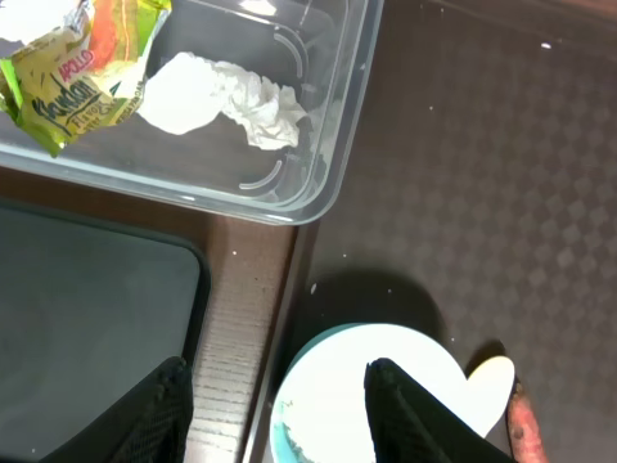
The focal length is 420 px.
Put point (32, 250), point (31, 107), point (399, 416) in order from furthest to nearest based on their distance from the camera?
point (32, 250), point (31, 107), point (399, 416)

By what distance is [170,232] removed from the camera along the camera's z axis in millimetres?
265

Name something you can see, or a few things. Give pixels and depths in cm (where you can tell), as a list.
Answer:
- carrot-like stick (525, 431): 29.7 cm
- crumpled white tissue (229, 103): 24.0 cm
- bowl (325, 399): 27.4 cm
- orange-yellow-green wrapper (68, 77): 20.6 cm
- clear tub (328, 167)
- brown serving tray (505, 193): 30.4 cm

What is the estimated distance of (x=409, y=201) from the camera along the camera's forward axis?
291 mm

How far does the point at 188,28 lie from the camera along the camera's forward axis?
0.850 ft

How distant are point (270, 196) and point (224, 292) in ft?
0.23

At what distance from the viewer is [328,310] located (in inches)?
11.18

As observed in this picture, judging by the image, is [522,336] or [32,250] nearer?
[32,250]

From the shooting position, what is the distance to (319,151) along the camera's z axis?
7.47 inches

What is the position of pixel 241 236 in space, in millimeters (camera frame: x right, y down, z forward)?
(-45, 3, 274)

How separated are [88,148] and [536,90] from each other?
307 mm

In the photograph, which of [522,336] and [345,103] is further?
[522,336]

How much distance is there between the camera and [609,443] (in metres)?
0.33

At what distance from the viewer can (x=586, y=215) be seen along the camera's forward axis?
0.32 metres

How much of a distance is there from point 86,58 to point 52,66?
1.07 inches

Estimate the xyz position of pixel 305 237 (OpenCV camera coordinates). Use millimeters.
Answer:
(-3, 4, 279)

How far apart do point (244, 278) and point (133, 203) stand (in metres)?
0.09

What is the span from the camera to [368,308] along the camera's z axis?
0.948 feet
